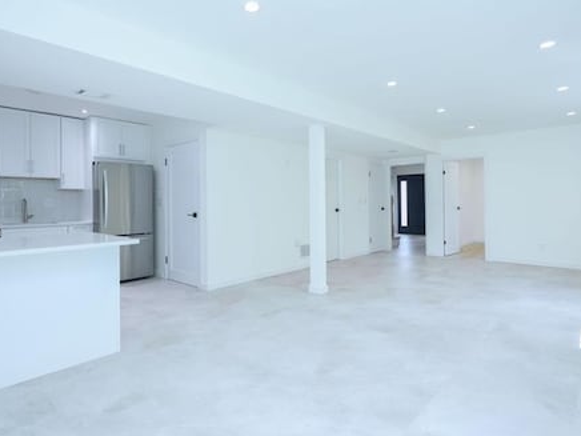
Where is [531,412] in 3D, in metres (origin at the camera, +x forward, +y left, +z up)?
(2.24, -1.27, -1.04)

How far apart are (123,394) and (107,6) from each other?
241cm

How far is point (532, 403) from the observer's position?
235 centimetres

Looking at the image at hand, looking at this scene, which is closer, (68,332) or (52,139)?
(68,332)

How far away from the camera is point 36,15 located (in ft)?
6.75

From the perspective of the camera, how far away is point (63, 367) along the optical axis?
102 inches

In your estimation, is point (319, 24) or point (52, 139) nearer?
point (319, 24)

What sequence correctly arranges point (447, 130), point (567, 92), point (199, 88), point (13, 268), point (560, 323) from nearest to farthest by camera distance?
point (13, 268) < point (199, 88) < point (560, 323) < point (567, 92) < point (447, 130)

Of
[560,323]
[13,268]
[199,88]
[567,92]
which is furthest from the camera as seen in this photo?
[567,92]

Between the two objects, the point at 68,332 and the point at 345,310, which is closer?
the point at 68,332

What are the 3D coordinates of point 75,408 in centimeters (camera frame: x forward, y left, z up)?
(209, 123, -108)

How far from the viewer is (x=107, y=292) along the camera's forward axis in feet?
9.45

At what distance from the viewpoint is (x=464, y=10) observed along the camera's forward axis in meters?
2.62

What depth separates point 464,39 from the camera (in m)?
3.09

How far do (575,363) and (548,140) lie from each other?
5253 millimetres

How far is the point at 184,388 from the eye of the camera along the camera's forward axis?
2.36m

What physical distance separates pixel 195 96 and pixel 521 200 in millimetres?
6326

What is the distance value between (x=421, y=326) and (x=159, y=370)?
2.36 metres

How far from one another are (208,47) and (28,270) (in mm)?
2116

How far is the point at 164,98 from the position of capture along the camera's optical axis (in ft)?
10.9

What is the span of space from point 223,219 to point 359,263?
3.12 meters

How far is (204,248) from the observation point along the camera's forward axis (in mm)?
5002

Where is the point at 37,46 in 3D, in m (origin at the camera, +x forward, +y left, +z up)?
(2.15, 1.53, 1.04)
